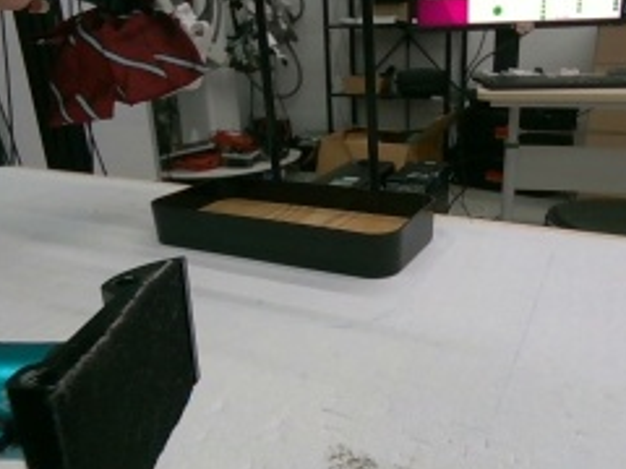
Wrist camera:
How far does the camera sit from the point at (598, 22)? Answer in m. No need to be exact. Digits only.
1.58
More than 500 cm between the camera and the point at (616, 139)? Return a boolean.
false
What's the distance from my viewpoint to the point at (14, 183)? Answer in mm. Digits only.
650
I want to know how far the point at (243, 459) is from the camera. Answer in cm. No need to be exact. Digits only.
21
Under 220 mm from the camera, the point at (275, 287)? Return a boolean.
false
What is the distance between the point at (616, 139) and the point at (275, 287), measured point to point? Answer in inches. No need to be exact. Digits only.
91
